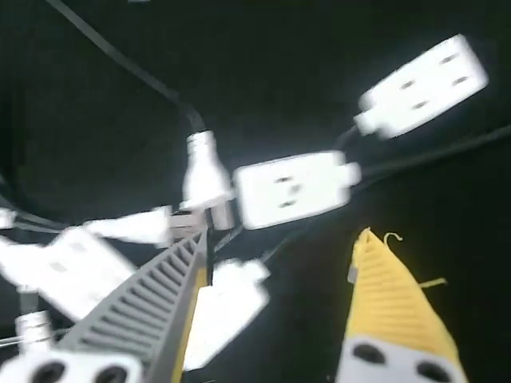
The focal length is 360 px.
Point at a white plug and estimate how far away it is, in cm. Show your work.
Position in the image: (445, 75)
Opposite edges: (358, 128), (476, 57)
Apparent size = √((476 - 358)² + (128 - 57)²) = 138 px
Physical size ≈ 7.5 cm
Distance = focal length × physical size / apparent size = 360 × 7.5 / 138 = 19.6 cm
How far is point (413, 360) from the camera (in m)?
0.07
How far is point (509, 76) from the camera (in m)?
0.20
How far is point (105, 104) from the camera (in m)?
0.19
